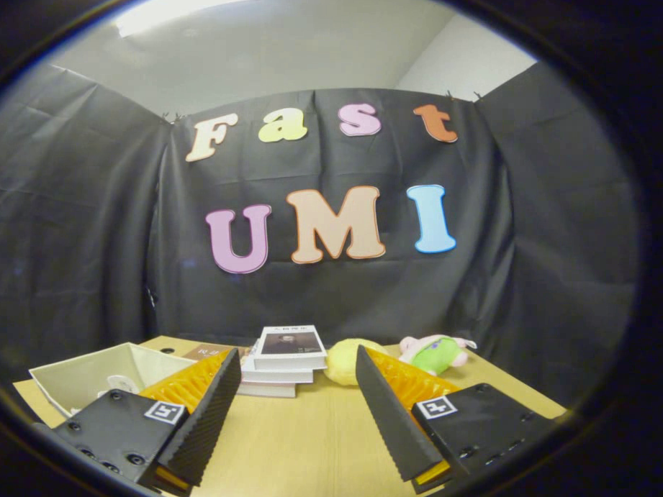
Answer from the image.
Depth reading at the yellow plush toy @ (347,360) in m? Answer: Approximately 0.485 metres.
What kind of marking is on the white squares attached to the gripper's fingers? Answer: Black-and-white fiducial tag patterns
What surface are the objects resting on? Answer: They are on a light wooden table.
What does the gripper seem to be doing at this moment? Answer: Reaching towards the tabletop items with open jaws, holding nothing
